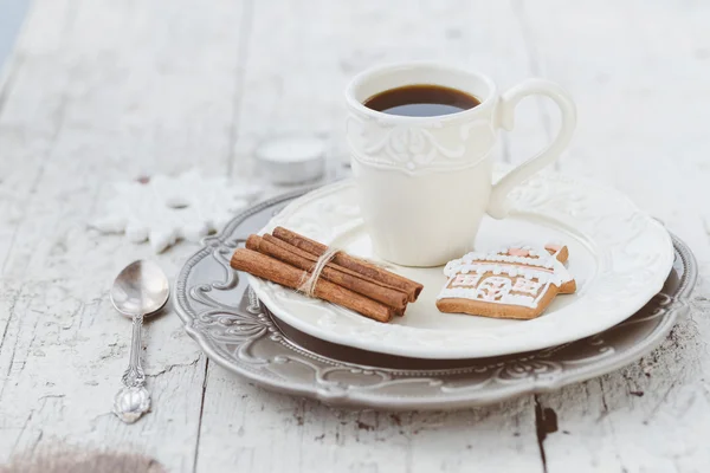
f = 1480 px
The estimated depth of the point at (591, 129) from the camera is 1.016 meters.
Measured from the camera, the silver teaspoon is 0.788 meters away.
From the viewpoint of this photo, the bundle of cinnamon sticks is 0.745 meters away.
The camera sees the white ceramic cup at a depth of 0.743 meters.
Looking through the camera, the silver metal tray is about 0.683 meters away.
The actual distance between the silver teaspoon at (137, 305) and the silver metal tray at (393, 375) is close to 0.172 meters.
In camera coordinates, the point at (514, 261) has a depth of 0.757 meters.
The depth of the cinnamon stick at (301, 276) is 0.744 meters.
